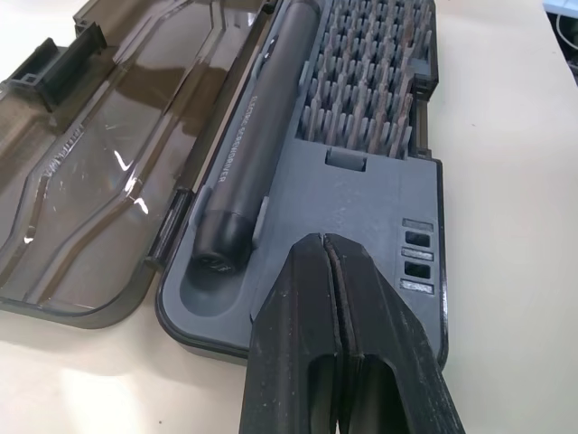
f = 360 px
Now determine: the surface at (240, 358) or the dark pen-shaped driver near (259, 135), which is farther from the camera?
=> The dark pen-shaped driver near (259, 135), I'd say.
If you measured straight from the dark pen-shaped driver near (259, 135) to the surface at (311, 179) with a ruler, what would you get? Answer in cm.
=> ~2.2 centimetres
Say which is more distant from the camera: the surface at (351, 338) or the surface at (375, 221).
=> My answer is the surface at (375, 221).
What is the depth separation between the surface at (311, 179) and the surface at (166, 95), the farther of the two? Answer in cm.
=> 3.4 centimetres behind.
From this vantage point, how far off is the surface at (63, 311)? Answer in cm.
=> The surface at (63, 311) sits about 10.4 centimetres away.
